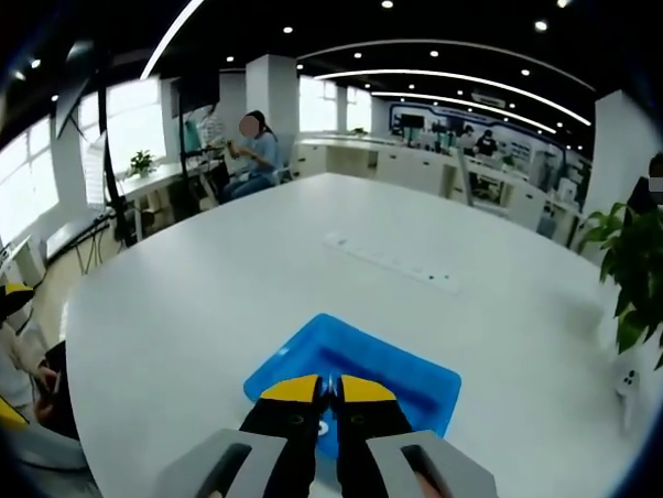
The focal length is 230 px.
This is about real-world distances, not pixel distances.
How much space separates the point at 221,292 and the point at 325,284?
17.4 centimetres

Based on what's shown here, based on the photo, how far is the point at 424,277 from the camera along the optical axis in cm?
39.9

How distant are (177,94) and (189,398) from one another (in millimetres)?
1803

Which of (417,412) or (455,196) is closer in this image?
(417,412)

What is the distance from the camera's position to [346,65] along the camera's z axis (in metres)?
3.880

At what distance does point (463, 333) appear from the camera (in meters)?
0.282

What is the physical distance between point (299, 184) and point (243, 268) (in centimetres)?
60.1

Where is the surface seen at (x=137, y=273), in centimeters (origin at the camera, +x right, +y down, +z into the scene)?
(-43.1, 4.8, 38.2)

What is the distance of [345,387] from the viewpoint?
87mm

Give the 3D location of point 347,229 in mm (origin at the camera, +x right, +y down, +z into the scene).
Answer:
(38, -46, 557)

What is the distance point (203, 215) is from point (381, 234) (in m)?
0.543

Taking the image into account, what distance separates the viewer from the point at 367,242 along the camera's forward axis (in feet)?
1.654

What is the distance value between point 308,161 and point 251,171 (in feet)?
4.309

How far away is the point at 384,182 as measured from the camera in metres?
2.637

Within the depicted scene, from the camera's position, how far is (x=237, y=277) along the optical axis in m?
0.389

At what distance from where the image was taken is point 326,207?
68.7cm

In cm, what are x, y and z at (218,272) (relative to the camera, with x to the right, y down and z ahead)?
(-21.1, 4.2, 39.7)

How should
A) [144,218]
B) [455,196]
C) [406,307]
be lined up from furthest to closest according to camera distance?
[455,196], [144,218], [406,307]

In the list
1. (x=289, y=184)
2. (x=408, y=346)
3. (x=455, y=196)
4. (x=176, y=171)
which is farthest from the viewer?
(x=455, y=196)

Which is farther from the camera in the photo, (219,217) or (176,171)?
(176,171)

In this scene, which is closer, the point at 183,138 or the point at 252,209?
the point at 252,209

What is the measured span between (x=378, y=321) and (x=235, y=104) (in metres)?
4.863

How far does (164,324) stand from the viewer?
0.277 m
